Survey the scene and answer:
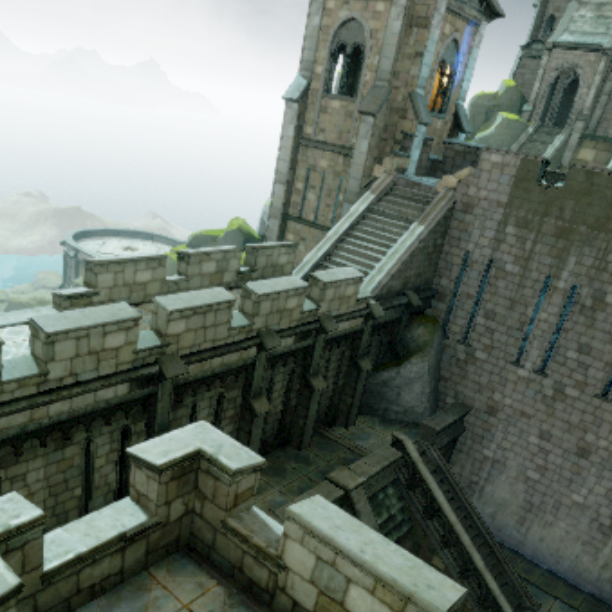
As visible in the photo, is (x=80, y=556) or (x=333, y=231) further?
(x=333, y=231)

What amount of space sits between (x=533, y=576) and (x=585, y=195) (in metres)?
14.1

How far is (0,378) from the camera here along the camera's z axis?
10254mm

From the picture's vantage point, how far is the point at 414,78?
25659mm

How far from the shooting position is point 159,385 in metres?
13.4

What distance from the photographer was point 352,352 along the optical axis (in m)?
21.1

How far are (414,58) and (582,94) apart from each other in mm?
28248

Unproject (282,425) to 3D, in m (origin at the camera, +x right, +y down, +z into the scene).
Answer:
(-0.83, 4.10, 19.12)

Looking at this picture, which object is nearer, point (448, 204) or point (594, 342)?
point (594, 342)

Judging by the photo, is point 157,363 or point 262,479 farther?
point 262,479

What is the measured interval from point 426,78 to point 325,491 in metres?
18.1

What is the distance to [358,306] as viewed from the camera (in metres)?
19.9

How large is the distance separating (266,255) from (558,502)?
14.6 m

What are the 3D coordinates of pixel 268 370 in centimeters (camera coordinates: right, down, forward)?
(-119, 205, 1737)

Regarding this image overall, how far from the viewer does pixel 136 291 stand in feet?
54.2

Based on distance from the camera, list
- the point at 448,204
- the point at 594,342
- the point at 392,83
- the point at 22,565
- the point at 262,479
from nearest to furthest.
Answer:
1. the point at 22,565
2. the point at 262,479
3. the point at 594,342
4. the point at 448,204
5. the point at 392,83

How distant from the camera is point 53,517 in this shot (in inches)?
491

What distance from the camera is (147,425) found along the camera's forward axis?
13856 mm

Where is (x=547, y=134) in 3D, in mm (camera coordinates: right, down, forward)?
(18758, -12996, 48644)

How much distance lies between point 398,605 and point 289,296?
11.5 meters

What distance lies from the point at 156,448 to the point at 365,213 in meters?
18.4

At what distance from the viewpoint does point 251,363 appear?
16.3 metres

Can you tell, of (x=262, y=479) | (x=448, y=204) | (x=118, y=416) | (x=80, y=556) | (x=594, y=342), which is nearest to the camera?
(x=80, y=556)
